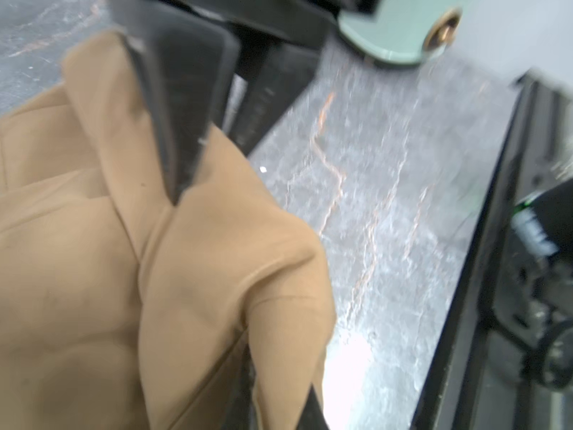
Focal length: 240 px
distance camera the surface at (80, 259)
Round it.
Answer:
11 centimetres
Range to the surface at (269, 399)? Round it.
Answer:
7 centimetres
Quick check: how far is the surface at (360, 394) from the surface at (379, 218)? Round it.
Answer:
11 centimetres
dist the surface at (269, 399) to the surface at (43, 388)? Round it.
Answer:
10 centimetres
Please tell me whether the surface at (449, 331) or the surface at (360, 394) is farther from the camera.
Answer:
the surface at (449, 331)
